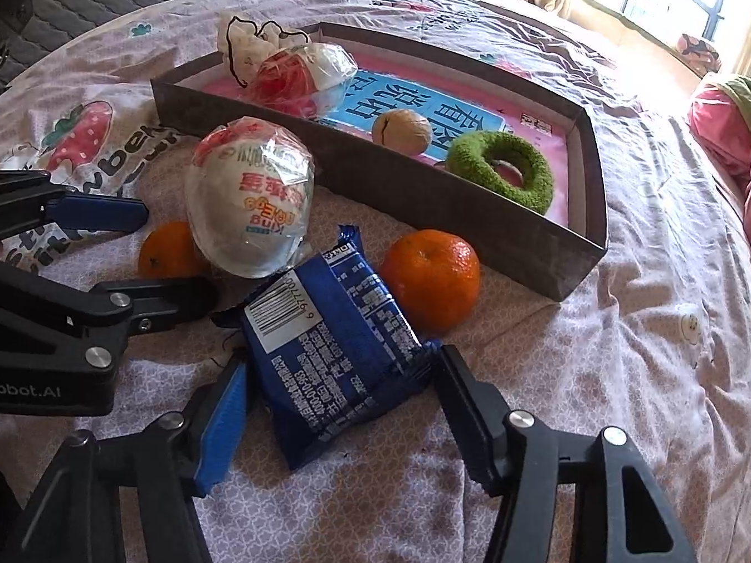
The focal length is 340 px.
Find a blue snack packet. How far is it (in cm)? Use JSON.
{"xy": [337, 355], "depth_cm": 10.4}
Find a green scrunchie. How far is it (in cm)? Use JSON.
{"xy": [469, 154], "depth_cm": 15.4}
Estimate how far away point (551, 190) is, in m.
0.155
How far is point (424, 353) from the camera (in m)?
0.101
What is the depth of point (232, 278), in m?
0.135
